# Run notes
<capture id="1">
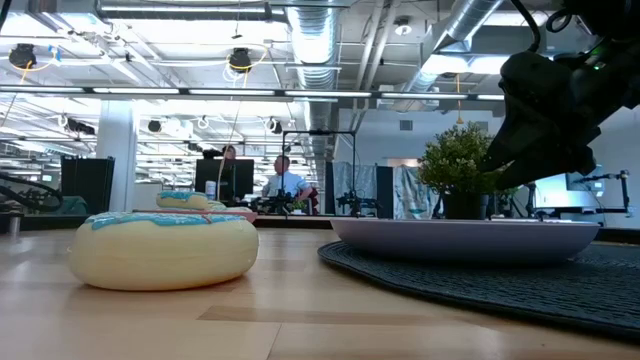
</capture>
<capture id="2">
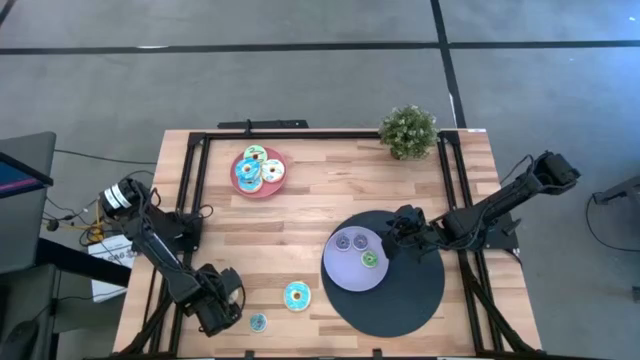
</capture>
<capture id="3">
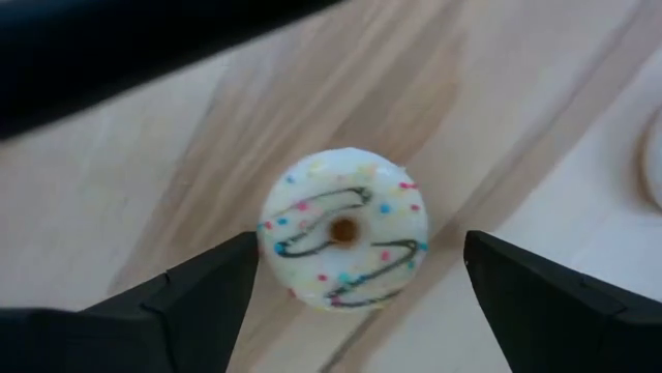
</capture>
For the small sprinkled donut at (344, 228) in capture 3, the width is 5.0 centimeters.
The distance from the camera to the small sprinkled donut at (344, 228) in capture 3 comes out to 9.8 centimeters.
